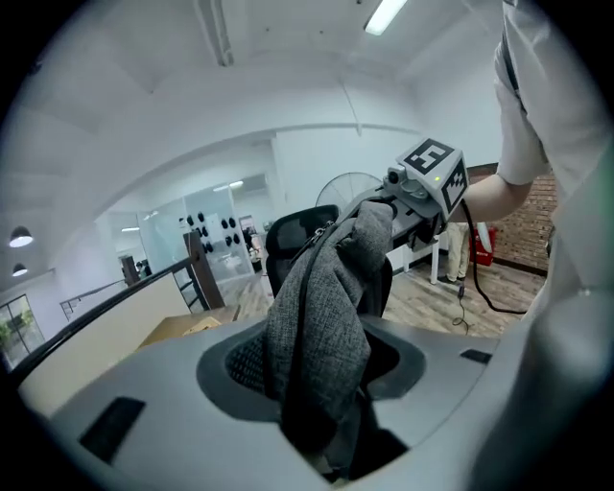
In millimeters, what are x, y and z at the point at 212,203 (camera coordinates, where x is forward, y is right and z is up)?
(3136, -2403, 963)

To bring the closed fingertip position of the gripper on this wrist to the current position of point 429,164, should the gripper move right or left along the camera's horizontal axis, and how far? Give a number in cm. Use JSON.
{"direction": "right", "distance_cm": 13.8}

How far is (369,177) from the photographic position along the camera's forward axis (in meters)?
1.21

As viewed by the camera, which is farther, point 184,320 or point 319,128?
point 319,128

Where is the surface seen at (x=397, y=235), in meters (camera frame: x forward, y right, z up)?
(0.152, 0.102, 0.008)

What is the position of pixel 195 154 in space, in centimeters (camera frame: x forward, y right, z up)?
(130.0, -136.1, 104.8)

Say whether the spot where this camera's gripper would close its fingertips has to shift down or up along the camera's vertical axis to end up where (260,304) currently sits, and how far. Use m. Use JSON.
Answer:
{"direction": "down", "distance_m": 0.941}

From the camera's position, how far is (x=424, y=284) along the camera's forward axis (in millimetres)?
1615

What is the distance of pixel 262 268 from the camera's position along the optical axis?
13.028 ft

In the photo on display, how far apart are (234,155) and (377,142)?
2.95m

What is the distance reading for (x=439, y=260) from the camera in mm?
1998

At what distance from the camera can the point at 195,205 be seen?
3041 mm

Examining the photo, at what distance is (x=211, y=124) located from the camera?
3.905 ft

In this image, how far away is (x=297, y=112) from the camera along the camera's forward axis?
1.37m

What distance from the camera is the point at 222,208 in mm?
3209

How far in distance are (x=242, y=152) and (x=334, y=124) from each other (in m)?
2.35

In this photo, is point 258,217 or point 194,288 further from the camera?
point 258,217

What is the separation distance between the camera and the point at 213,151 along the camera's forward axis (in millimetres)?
1390

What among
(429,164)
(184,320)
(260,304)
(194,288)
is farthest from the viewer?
(260,304)

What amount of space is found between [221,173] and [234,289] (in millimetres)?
2698

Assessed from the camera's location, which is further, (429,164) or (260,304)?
(260,304)

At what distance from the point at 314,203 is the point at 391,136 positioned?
1.59 m

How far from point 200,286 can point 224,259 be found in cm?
222.2

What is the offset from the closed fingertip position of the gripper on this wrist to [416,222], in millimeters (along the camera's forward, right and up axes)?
(37, 118, 78)

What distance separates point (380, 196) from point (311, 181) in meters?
1.55

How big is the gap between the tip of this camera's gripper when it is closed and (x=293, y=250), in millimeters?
460

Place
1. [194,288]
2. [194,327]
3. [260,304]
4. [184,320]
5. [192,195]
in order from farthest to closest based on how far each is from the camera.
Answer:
1. [192,195]
2. [260,304]
3. [194,288]
4. [184,320]
5. [194,327]
